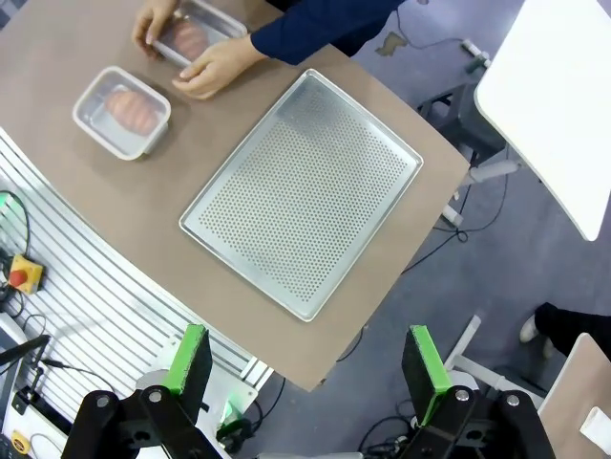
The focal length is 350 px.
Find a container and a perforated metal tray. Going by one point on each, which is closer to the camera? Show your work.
Container: pixel (121, 112), depth ≈ 55.6 cm
Perforated metal tray: pixel (291, 209), depth ≈ 64.3 cm
Compare the depths: 55.6 < 64.3
Closer to the camera: container
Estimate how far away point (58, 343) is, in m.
0.681
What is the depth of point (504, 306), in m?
1.723
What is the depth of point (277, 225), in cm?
63.8
